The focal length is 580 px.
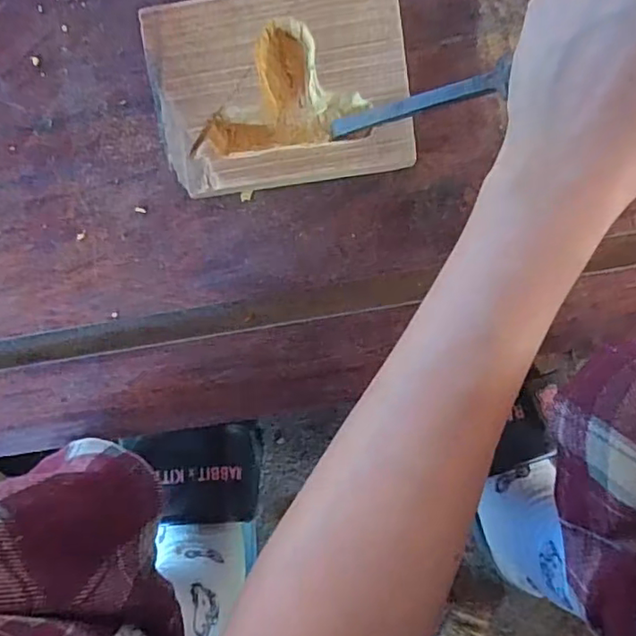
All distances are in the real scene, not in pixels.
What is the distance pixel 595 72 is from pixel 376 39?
0.480ft

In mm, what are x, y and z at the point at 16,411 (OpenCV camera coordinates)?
(-191, 59, 363)

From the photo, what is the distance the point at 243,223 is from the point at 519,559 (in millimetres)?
316

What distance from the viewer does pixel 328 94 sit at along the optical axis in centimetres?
31.8

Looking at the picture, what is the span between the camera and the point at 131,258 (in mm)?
354

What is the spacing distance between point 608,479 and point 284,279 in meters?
0.20

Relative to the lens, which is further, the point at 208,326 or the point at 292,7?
the point at 208,326

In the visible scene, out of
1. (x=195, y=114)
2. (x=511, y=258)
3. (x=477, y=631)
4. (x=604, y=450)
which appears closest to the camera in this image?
(x=511, y=258)

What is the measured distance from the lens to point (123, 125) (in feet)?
1.14

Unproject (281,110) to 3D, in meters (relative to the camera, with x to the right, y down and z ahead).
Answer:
(-0.021, -0.120, 0.331)

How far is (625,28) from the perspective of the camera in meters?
0.19

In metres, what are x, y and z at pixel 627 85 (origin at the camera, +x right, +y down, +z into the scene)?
(0.105, -0.079, 0.194)

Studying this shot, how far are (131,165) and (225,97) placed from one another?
0.07 m

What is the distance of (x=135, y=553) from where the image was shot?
0.33 meters

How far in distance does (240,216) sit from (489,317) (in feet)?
0.61

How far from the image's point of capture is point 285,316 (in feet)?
1.15

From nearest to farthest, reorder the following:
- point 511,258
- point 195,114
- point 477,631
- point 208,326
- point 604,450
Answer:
1. point 511,258
2. point 604,450
3. point 195,114
4. point 208,326
5. point 477,631

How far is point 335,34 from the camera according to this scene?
314 mm

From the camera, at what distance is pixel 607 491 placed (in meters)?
0.29

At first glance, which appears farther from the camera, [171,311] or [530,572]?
[530,572]

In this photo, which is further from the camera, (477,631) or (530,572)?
(477,631)

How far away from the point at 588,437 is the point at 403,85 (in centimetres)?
21.1

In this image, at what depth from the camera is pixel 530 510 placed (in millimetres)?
406
